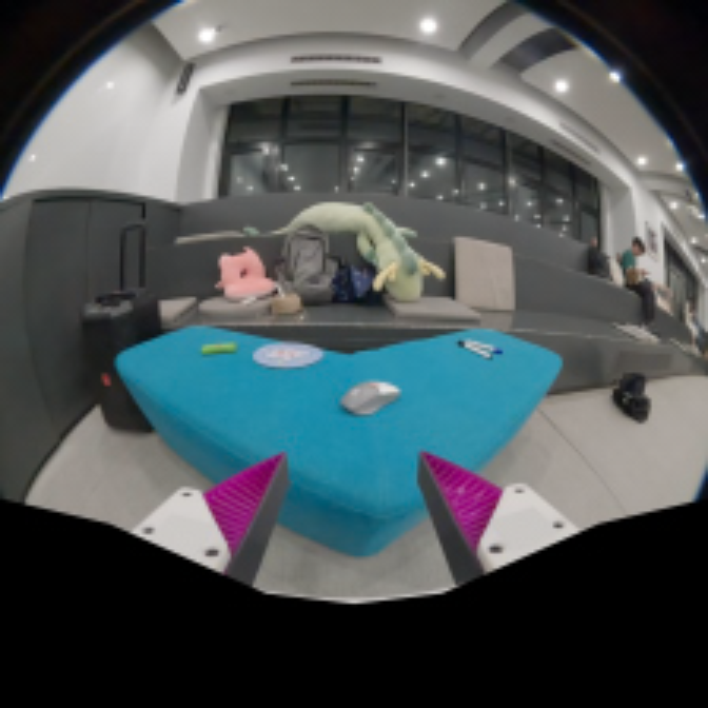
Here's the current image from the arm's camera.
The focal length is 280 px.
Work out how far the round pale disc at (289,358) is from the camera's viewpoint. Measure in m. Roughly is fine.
about 0.74 m
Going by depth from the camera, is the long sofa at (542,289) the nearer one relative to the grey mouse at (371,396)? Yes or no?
no
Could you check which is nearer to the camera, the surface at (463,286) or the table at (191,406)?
the table at (191,406)
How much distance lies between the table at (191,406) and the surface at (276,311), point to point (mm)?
about 854 mm
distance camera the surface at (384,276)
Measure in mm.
about 1286 mm
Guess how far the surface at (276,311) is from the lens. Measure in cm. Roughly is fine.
about 128 cm
